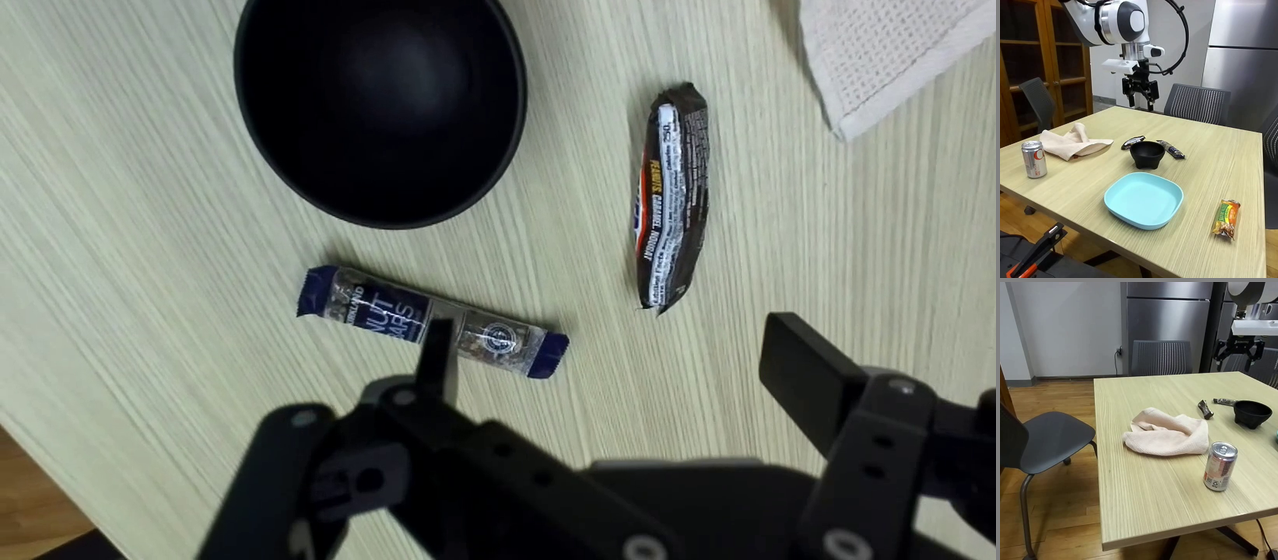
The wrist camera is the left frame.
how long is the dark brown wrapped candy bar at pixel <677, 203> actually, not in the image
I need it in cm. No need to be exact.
I'd say 13 centimeters.
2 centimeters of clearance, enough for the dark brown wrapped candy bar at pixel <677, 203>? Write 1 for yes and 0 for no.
0
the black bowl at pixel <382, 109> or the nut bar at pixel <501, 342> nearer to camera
Closer: the black bowl
